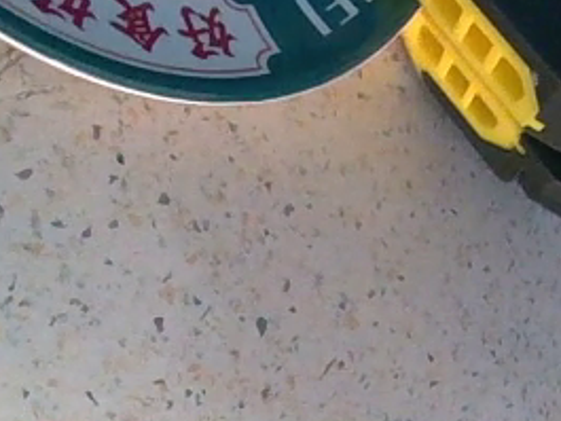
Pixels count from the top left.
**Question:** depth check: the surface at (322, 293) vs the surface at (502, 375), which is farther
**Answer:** the surface at (502, 375)

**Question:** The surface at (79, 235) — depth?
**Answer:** 16.6 centimetres

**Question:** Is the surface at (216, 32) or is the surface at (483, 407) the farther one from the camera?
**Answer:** the surface at (483, 407)

